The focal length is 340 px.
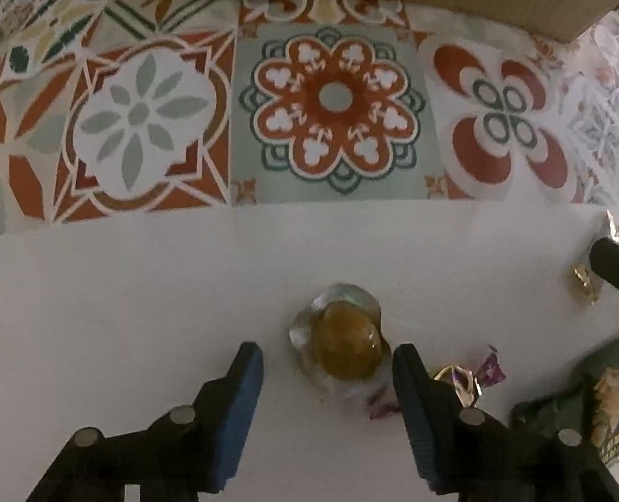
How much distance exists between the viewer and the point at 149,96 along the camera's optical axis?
0.134 meters

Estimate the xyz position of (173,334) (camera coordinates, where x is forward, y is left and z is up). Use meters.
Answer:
(0.121, 0.052, -0.031)

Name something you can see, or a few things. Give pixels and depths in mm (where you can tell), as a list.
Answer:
- clear-wrapped amber jelly cup (341, 341)
- purple-and-gold candy (466, 380): 113 mm
- patterned tile runner (333, 105): 138 mm

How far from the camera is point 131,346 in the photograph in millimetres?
119

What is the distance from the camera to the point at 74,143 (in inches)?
5.10

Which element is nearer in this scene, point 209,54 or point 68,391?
point 68,391

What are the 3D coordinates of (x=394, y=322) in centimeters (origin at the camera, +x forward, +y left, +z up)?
(12.7, -3.2, -2.8)

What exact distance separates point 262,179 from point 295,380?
7.8 centimetres

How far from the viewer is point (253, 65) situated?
13.9 cm

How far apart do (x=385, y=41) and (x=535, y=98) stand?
3.59 inches

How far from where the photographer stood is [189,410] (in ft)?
0.251

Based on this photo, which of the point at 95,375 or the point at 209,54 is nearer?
the point at 95,375

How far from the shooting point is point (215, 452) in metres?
0.065

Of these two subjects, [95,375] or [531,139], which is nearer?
[95,375]

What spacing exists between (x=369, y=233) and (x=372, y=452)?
0.292 feet

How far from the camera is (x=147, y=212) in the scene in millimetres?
127

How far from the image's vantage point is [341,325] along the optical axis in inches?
4.50

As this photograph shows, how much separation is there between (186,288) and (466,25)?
204mm
